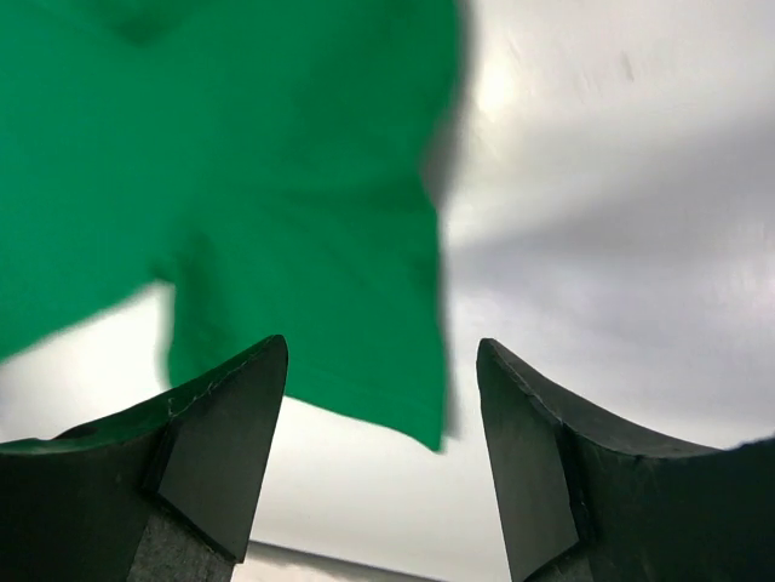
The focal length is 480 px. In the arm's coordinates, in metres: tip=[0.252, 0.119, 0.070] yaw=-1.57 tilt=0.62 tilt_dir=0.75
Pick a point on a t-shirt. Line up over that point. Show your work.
T-shirt: at (224, 150)
Going straight down, the gripper lands at: (443, 285)
Error right in the picture ≈ -0.099 m
Error up in the picture ≈ 0.048 m
Picture right, in the arm's axes = (cos(yaw), sin(yaw)) = (cos(-1.57), sin(-1.57)) = (0.001, -1.000)
Picture up, in the arm's axes = (-sin(yaw), cos(yaw)) = (1.000, 0.001)
Move = error right · picture right + error up · picture up = -0.099 · (0.001, -1.000) + 0.048 · (1.000, 0.001) = (0.048, 0.099) m
Target = tip + move = (0.252, 0.119) + (0.048, 0.099) = (0.300, 0.218) m
Length of the move = √(0.048² + 0.099²) = 0.110 m
Already lined up (within 0.02 m)? 0.110 ≥ 0.02, so no
